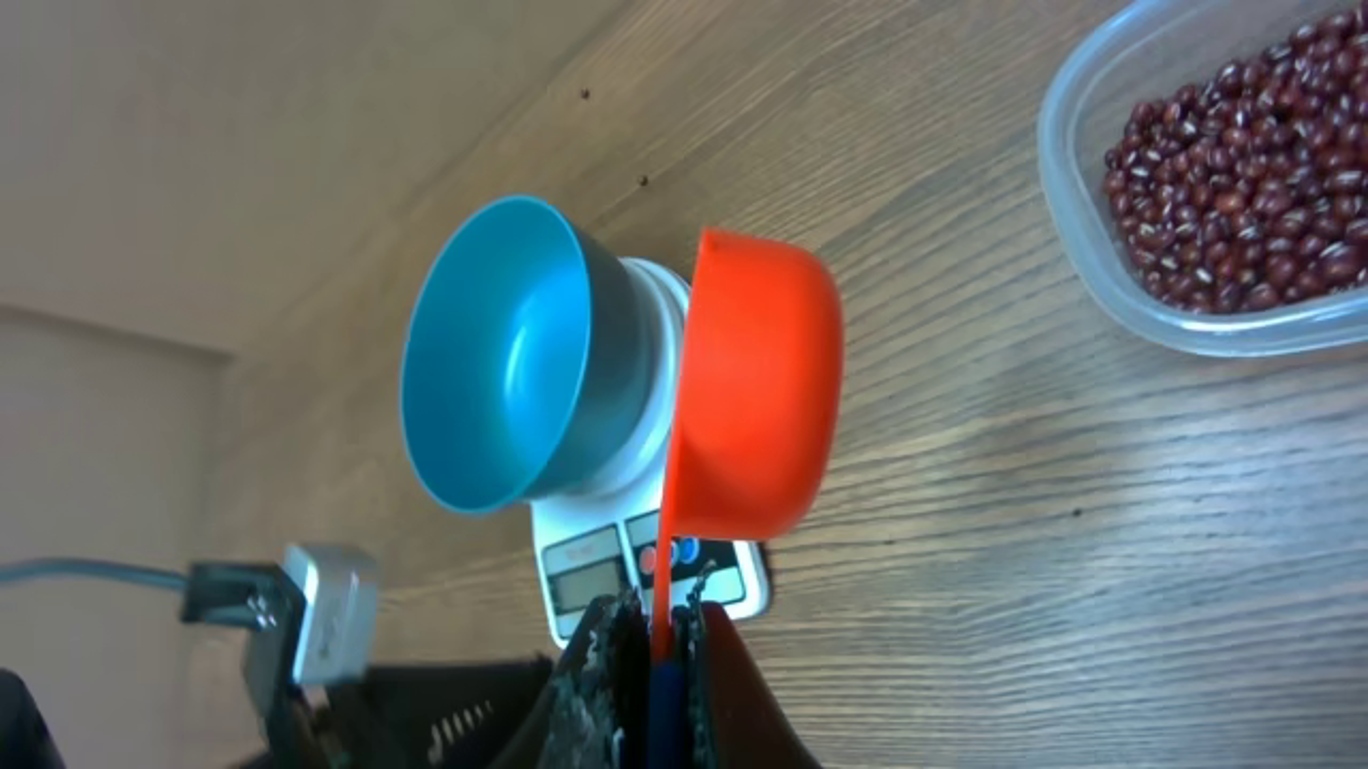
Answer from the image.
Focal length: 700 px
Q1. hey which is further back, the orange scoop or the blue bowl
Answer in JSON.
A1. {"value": "blue bowl"}

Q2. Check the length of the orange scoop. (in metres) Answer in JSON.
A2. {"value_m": 0.053}

